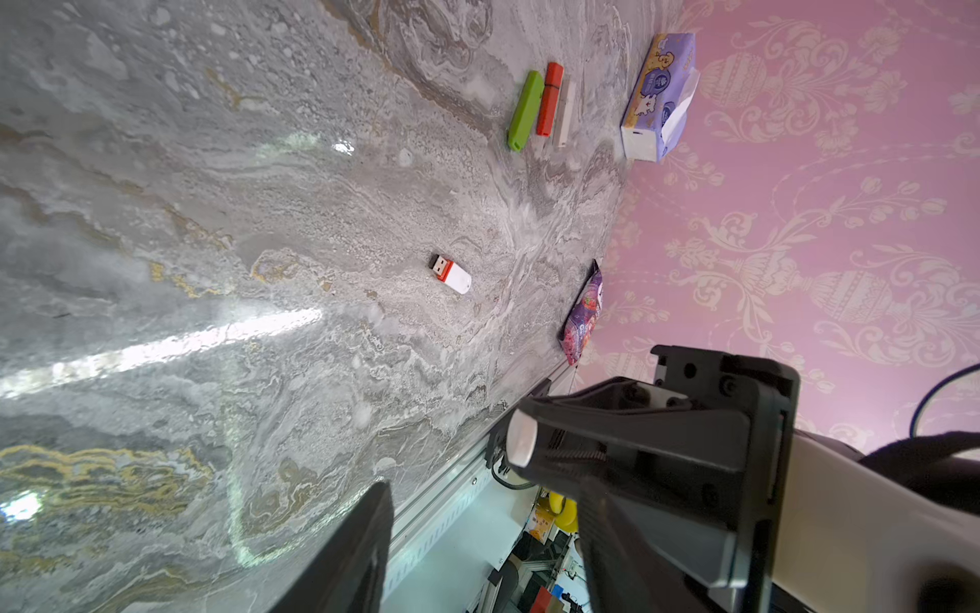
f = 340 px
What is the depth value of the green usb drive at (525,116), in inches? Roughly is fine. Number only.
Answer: 11
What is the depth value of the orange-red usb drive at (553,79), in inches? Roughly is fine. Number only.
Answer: 12
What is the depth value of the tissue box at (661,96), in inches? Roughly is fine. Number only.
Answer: 19
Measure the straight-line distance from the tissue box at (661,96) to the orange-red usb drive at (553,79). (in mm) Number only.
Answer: 274
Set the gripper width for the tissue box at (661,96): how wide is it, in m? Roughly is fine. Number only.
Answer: 0.08
